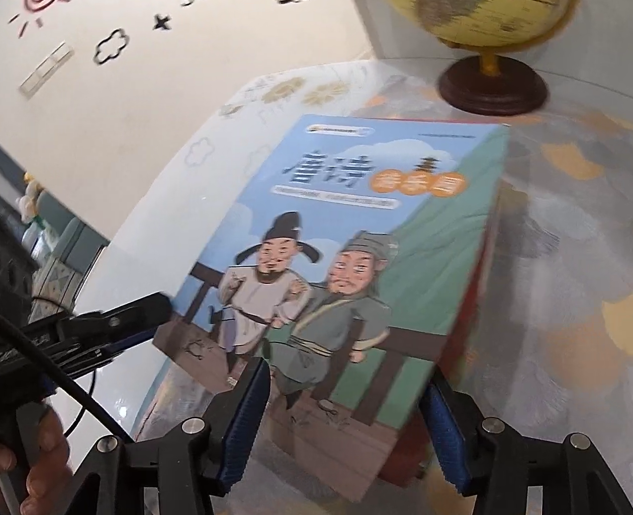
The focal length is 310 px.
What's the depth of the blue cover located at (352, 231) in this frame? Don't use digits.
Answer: Sixteen centimetres
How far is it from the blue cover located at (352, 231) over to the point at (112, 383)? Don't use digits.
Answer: Thirty-two centimetres
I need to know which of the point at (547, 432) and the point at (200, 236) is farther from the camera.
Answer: The point at (200, 236)
